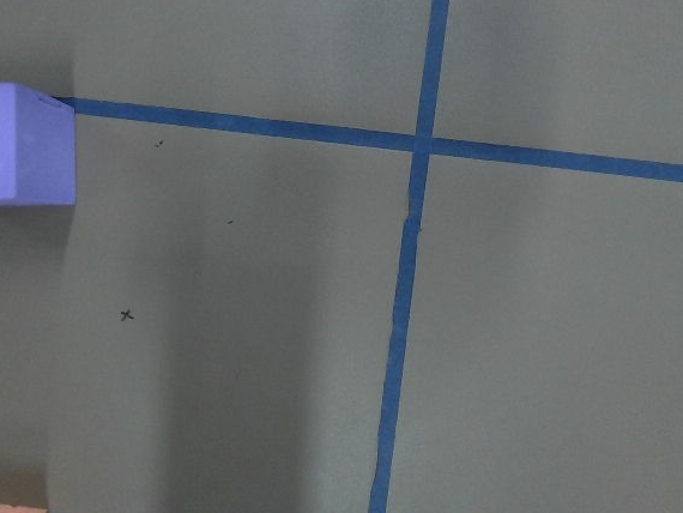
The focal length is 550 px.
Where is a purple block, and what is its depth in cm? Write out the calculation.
Location: (14, 132)
Endpoints: (14, 84), (14, 204)
Span in pixels = 204 - 84 = 120 px
True span ≈ 6.1 cm
Depth = focal length · true span / span in pixels = 550 · 6.1 / 120 = 28.0 cm
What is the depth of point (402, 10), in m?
0.335
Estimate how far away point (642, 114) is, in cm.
32.9
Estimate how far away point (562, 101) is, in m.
0.330
